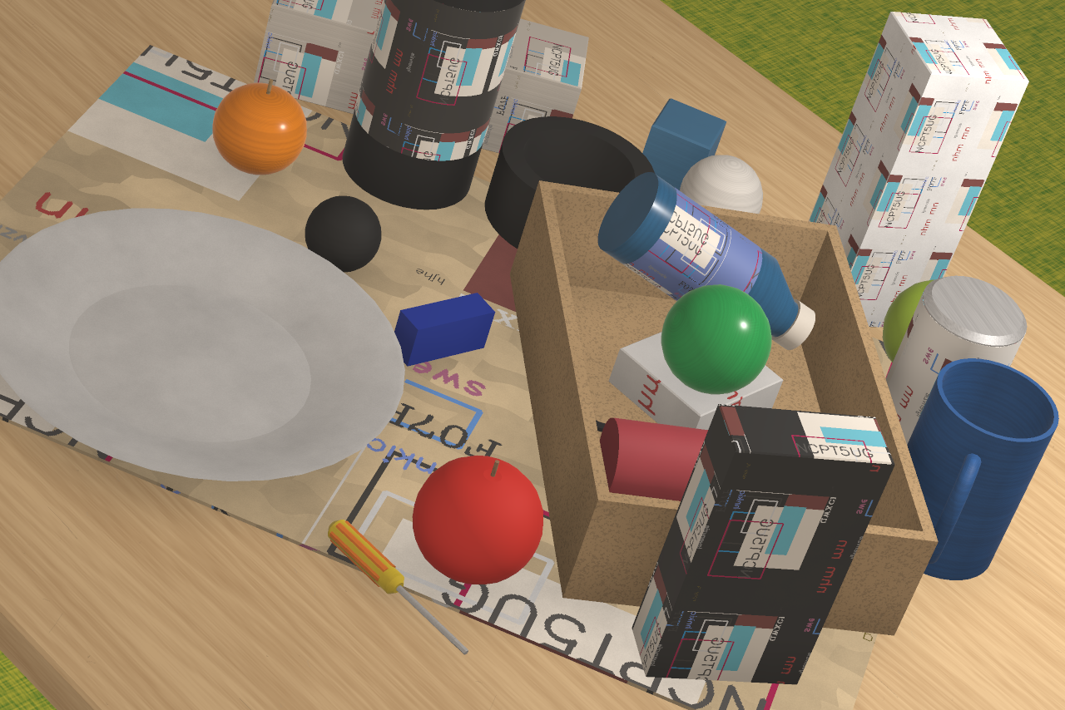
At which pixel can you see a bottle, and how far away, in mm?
[697,253], 1658 mm

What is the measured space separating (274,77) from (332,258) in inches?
8.41

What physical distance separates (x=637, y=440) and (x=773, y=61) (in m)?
2.079

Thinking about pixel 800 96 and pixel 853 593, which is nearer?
pixel 853 593

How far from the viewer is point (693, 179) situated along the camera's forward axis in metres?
1.826

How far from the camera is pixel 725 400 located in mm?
1656

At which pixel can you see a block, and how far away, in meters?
(681,140), 1.863 meters

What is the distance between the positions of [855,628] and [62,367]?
18.90 inches

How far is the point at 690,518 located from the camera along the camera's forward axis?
4.743 feet

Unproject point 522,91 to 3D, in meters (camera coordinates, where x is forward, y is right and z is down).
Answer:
(1.836, -0.007, -0.178)

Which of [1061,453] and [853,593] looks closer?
[853,593]

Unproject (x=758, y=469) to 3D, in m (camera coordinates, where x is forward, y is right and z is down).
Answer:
(1.403, 0.117, 0.059)

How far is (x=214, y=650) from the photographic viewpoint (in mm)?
1426

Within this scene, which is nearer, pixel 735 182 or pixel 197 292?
pixel 197 292

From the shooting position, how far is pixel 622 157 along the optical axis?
1813 mm

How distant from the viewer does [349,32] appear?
1.820m

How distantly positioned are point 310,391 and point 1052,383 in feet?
1.729

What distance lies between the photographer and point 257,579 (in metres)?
1.477

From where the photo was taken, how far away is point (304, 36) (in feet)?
5.989
